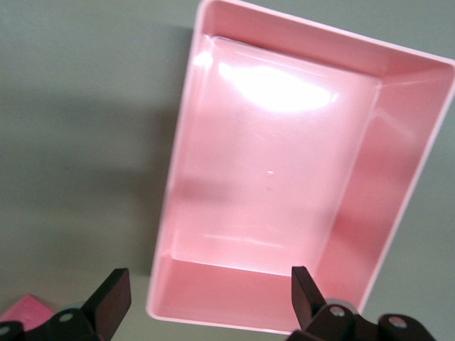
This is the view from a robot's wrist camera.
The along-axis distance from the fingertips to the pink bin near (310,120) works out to 19.7 centimeters.
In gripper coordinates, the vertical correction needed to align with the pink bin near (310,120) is 10.3 centimeters up.
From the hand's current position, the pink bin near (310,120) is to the right.
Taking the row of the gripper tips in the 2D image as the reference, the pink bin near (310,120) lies above it.
